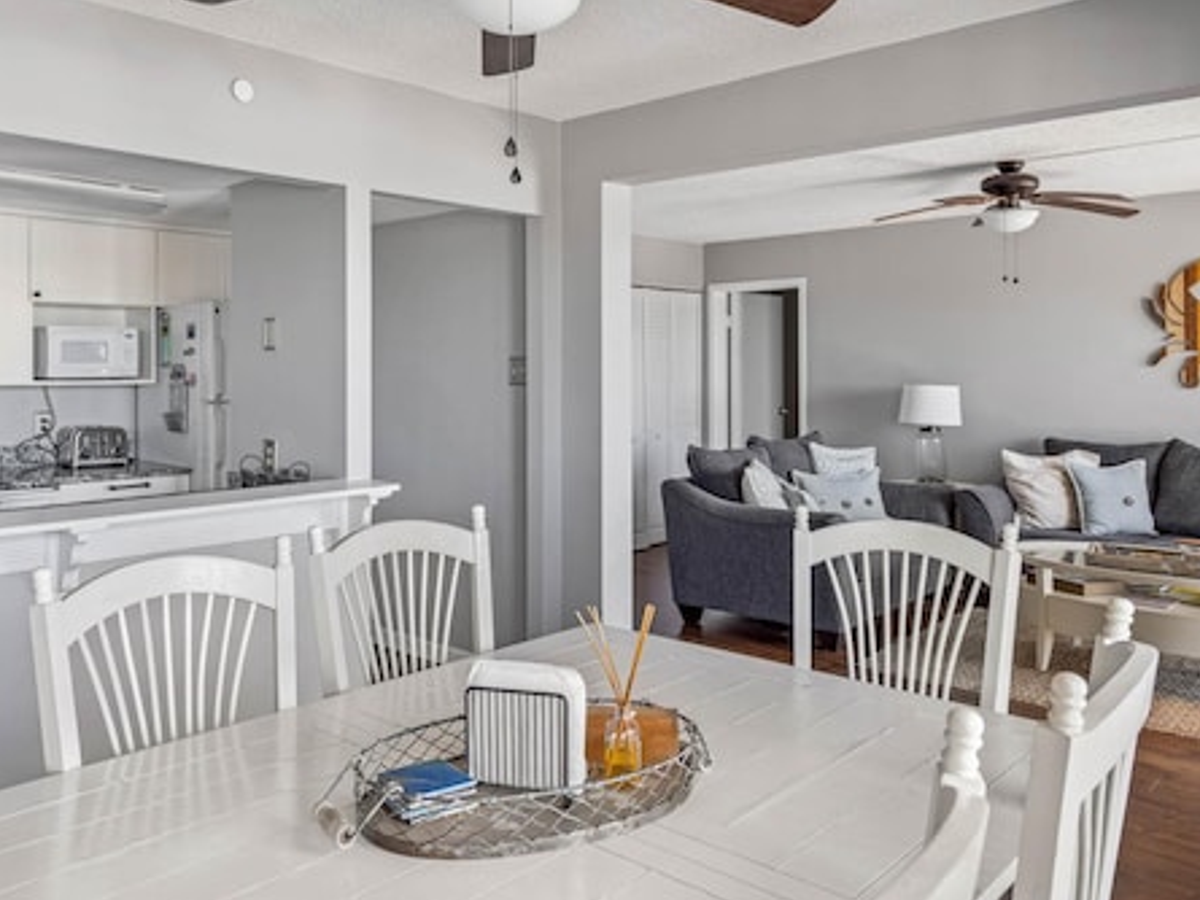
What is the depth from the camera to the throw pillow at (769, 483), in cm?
529.3
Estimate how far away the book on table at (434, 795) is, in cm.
139.2
